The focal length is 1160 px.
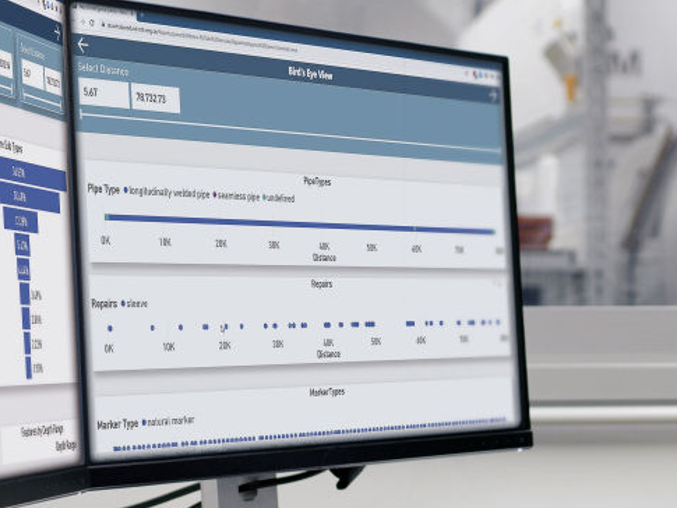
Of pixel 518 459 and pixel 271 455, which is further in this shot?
pixel 518 459

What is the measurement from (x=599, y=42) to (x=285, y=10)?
19.3 inches

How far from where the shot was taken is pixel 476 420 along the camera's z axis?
111 cm

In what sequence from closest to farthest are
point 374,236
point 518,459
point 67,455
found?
1. point 67,455
2. point 374,236
3. point 518,459

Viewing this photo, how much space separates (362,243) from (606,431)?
25.8 inches

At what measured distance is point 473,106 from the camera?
1139 mm

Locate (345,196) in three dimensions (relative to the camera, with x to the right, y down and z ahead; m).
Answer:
(0.01, -0.05, 1.07)

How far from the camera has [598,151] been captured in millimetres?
1804

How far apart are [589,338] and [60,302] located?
918mm

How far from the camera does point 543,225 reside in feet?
5.92

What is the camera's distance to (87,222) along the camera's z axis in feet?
3.15

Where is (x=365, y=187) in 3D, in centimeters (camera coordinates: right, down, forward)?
(3, -6, 108)

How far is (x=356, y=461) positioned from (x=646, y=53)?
114 cm

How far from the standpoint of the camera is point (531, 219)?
181 centimetres

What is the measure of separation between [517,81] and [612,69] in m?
0.16

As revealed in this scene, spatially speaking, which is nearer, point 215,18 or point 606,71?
point 215,18

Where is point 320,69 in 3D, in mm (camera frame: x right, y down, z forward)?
(-14, -168, 1075)

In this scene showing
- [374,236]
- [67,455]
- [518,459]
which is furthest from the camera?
[518,459]

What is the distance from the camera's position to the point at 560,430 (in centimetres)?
157

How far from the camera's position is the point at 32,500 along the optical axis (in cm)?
85

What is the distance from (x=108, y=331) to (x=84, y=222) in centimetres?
9

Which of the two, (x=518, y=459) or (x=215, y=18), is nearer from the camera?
(x=215, y=18)

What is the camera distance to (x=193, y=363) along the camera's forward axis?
1.00m
